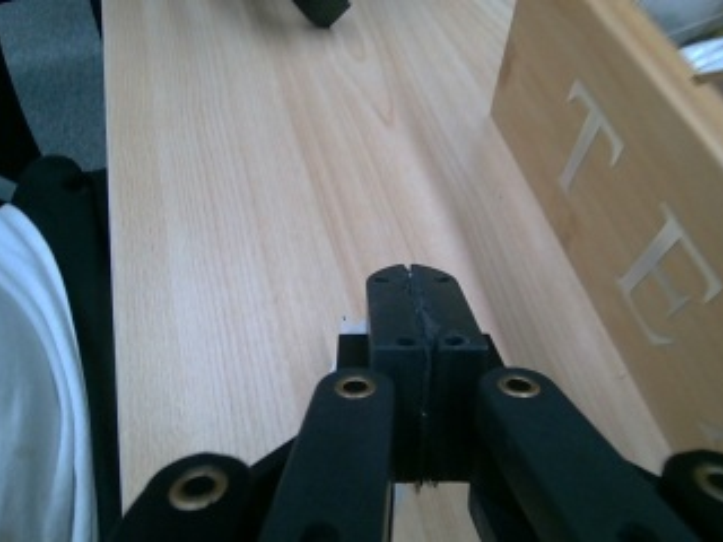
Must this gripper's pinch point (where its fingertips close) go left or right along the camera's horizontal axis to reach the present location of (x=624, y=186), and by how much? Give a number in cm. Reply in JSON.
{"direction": "right", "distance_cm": 6.6}

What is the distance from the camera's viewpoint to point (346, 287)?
0.179 metres

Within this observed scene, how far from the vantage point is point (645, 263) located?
0.140m

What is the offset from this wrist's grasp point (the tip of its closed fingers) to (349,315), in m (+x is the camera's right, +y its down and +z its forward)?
(-0.014, 0.009, 0.060)

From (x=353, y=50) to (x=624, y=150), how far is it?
157mm

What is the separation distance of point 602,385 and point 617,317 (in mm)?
23

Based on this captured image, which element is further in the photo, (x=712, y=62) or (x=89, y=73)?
(x=89, y=73)

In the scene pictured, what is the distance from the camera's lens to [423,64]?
0.243 meters

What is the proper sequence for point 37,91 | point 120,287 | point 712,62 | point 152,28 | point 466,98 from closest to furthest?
1. point 712,62
2. point 120,287
3. point 466,98
4. point 152,28
5. point 37,91

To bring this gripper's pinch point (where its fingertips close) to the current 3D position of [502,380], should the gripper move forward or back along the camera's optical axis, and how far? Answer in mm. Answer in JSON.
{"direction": "back", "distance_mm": 41}

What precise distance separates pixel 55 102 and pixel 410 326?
136.2 cm

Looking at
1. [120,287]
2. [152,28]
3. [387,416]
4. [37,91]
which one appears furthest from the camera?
[37,91]

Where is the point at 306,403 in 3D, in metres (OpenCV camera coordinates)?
(-0.018, 0.042, 0.157)

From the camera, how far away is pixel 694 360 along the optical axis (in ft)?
0.423

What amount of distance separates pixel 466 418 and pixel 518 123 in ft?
0.503

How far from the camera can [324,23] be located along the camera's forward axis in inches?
9.93

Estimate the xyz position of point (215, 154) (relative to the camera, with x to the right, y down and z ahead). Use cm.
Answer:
(-6.3, -5.1, 21.5)

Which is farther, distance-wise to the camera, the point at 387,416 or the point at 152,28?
the point at 152,28

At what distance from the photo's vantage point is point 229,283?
0.594 ft

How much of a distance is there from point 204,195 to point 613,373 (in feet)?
0.546

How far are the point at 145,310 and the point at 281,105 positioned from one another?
0.114 meters

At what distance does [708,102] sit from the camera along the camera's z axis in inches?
4.54

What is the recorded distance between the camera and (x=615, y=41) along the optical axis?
0.434 ft

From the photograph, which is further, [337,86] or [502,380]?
[337,86]

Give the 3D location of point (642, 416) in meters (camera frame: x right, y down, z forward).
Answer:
(0.088, 0.045, 0.151)

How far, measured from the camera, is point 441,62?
0.243m

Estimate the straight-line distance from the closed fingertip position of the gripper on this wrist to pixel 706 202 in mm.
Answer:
74
